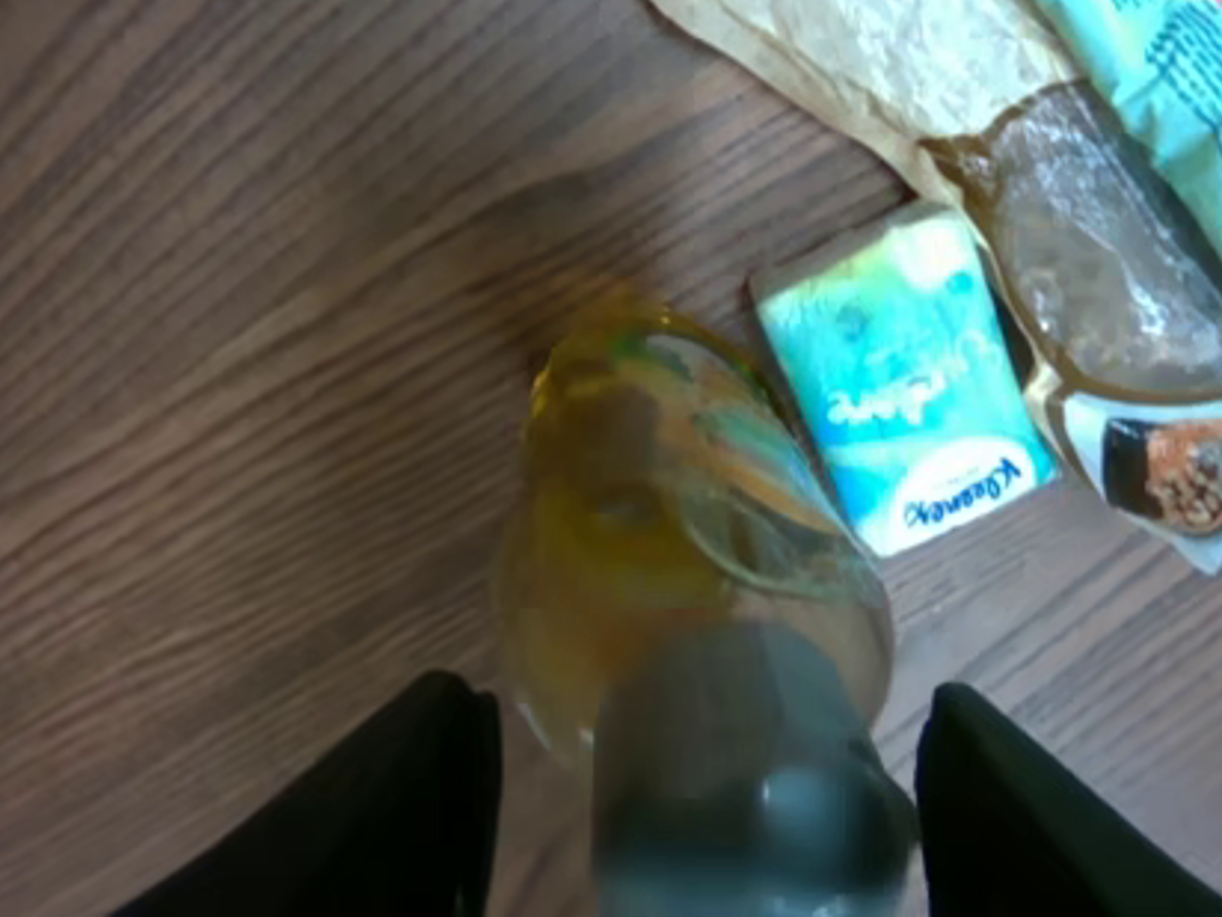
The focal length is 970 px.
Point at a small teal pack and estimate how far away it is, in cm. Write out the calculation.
Location: (882, 327)
Endpoints: (849, 236), (973, 519)
Span in pixels = √((973 - 849)² + (519 - 236)²) = 309 px
True span ≈ 7.5 cm
Distance = focal length · true span / span in pixels = 970 · 7.5 / 309 = 23.5 cm
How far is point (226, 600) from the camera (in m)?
0.250
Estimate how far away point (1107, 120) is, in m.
0.199
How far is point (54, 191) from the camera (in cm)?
22.1
